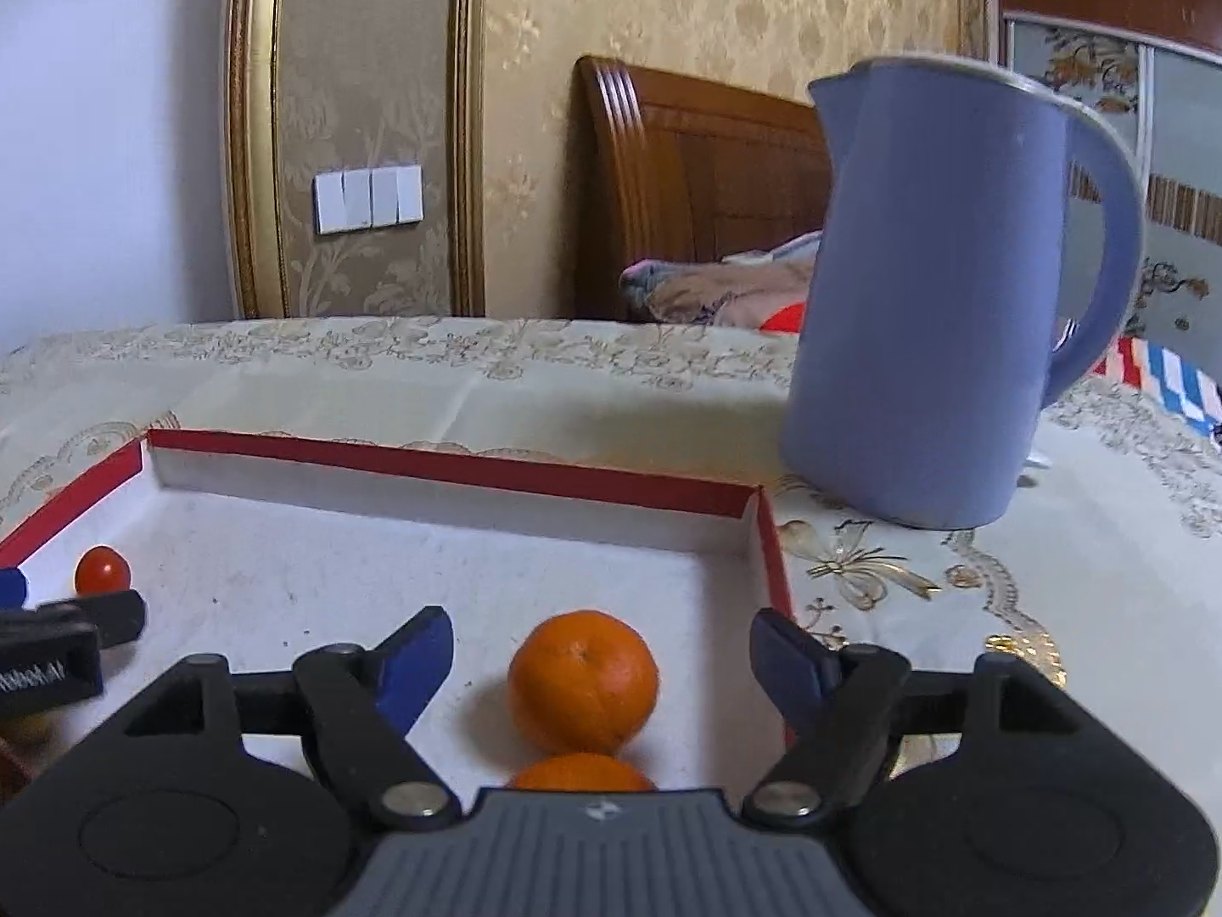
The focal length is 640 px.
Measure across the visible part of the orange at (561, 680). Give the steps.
Physical span ~ 4.2 cm
Edge pixels: (507, 679), (658, 684)
Apparent span = sqrt((658 - 507)**2 + (684 - 679)**2) = 151 px
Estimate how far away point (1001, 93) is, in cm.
20.7
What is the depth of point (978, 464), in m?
0.277
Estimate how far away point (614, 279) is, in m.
1.119
